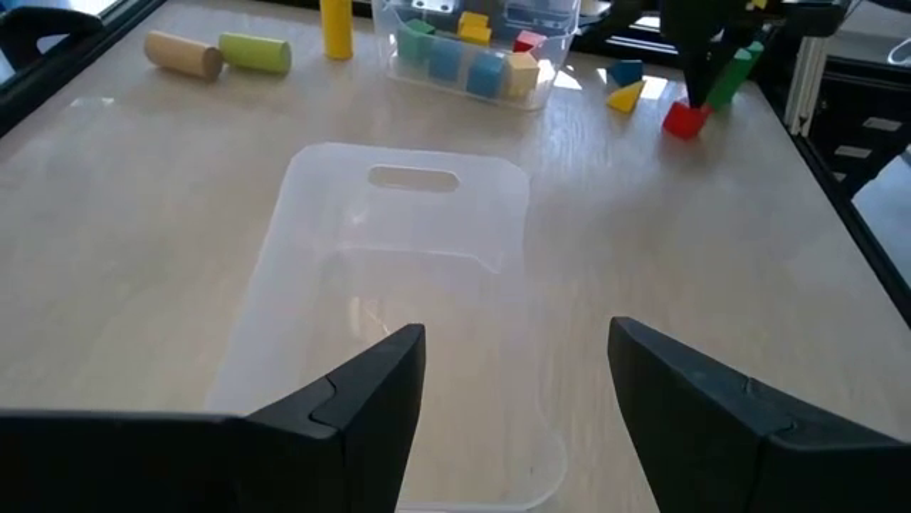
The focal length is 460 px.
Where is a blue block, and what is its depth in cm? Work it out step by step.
Pixel: (486, 71)
Opposite edges: (481, 94), (490, 54)
Apparent span = √((490 - 481)² + (94 - 54)²) = 41 px
Physical span ≈ 3.9 cm
Distance = focal length · physical span / apparent span = 460 · 3.9 / 41 = 43.8 cm
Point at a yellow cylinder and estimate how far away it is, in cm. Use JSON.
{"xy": [343, 23], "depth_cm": 46.5}
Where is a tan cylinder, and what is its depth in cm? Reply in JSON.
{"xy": [178, 54], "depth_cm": 41.8}
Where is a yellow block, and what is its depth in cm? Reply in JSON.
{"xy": [624, 97], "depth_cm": 48.5}
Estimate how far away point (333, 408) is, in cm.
6.3
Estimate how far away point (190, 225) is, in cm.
32.5
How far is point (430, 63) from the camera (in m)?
0.457
